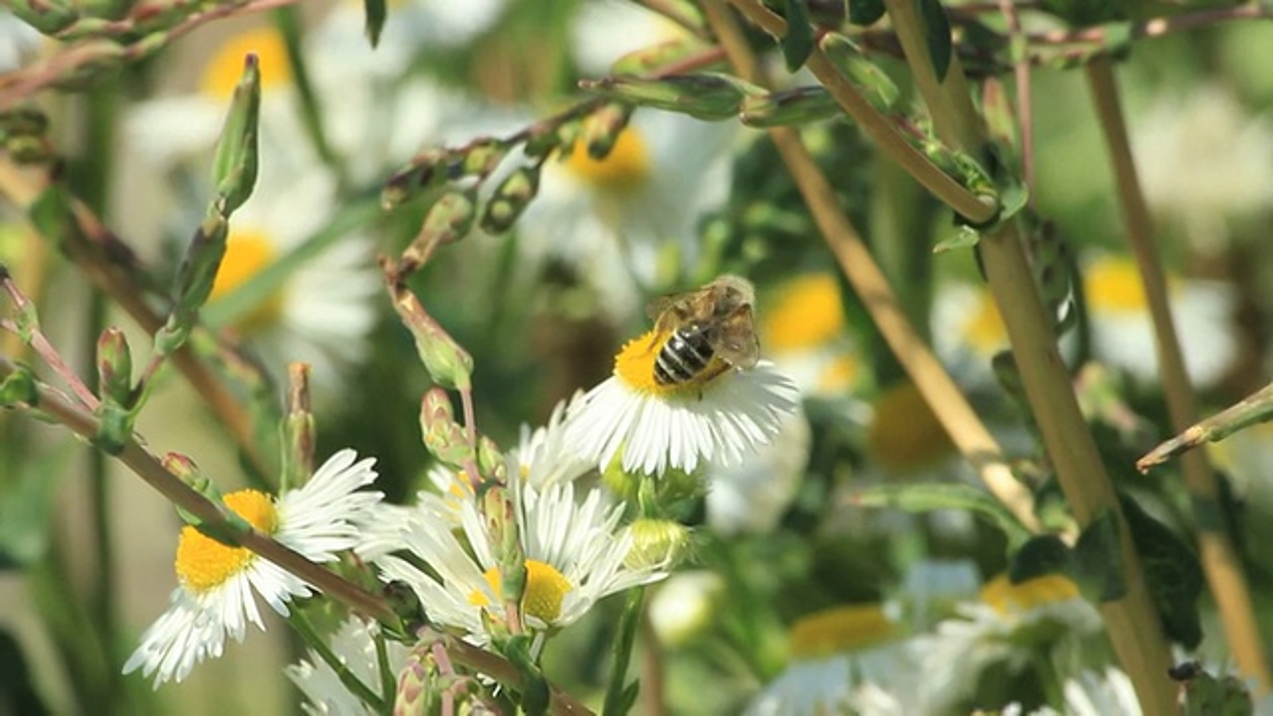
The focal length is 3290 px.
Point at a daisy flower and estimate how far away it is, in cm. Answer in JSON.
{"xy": [547, 549], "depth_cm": 24.3}
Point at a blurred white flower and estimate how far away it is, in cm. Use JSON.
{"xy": [251, 573], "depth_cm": 23.6}
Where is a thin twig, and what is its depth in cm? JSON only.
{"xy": [1176, 384], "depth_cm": 29.3}
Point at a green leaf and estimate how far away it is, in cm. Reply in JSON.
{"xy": [943, 502], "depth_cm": 26.5}
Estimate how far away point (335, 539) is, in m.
0.236
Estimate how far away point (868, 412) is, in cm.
37.5
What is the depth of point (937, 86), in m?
0.244
